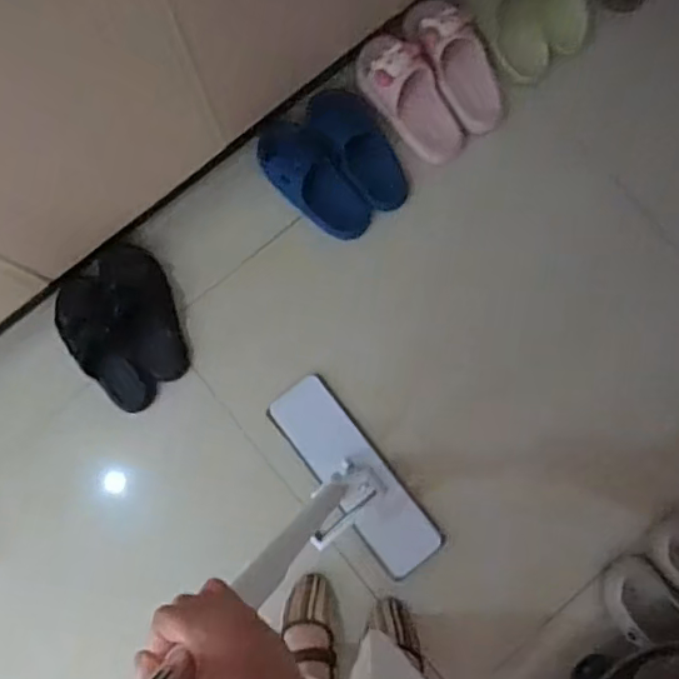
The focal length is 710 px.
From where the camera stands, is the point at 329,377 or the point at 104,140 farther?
the point at 329,377

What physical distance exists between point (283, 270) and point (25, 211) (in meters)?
0.41

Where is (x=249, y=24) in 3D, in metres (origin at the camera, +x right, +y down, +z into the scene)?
(-0.138, -0.484, 1.099)

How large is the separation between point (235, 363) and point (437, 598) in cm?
52.8

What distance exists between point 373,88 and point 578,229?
1.472ft

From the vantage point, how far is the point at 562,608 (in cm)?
119.3

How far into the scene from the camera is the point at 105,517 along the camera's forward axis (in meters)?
1.21

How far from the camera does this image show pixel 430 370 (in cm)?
126.5

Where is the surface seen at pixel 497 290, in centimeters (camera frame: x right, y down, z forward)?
(28.4, -8.8, 128.6)

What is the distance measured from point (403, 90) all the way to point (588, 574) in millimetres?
874

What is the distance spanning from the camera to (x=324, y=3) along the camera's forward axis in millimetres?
1135

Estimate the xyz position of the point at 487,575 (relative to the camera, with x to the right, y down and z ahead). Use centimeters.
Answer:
(25.2, 40.4, 122.1)

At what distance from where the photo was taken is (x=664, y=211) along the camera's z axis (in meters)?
1.32

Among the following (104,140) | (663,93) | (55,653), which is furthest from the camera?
(663,93)

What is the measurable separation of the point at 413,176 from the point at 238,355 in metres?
0.43

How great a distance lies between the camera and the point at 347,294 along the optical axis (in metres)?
1.24

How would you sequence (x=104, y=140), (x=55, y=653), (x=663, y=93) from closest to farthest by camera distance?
(x=104, y=140)
(x=55, y=653)
(x=663, y=93)

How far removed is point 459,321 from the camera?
1.28m

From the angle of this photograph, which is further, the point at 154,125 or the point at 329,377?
the point at 329,377

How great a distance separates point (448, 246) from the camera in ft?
4.17

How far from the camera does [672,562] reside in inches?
45.27

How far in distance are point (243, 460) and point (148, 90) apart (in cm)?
60.9
